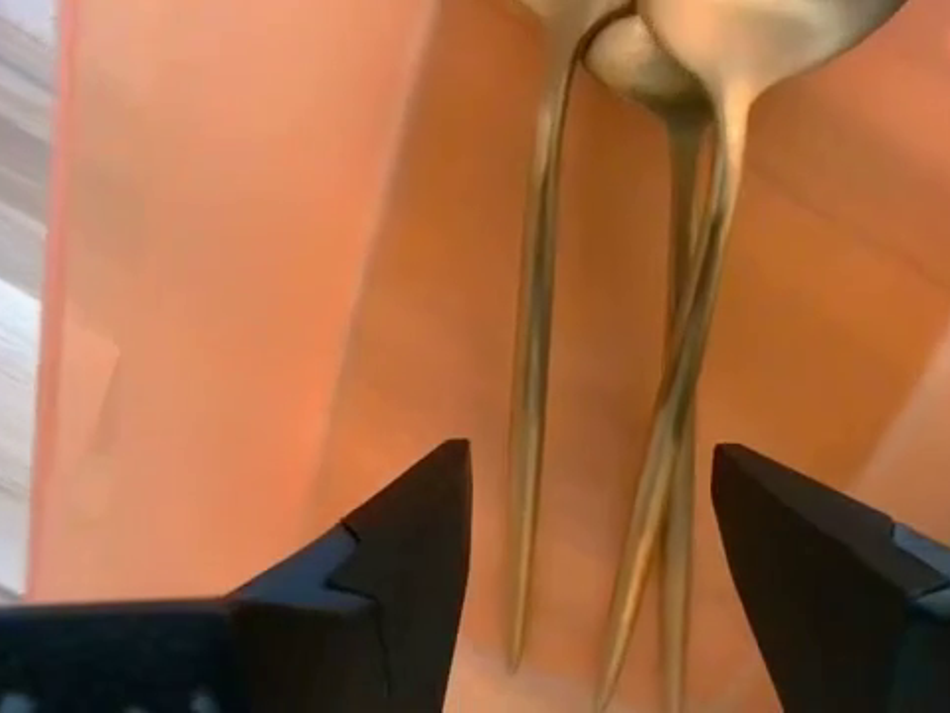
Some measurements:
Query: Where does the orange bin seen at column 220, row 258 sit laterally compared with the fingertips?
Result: left by 7.8 centimeters
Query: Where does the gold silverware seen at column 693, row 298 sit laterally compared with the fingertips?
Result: right by 1.7 centimeters
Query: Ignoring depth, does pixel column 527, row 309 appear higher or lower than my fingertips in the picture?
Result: higher
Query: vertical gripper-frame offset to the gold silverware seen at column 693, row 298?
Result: up by 2.3 centimeters
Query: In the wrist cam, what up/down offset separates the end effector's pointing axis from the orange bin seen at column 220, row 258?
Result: up by 2.8 centimeters
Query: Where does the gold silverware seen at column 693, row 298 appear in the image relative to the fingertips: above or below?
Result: above
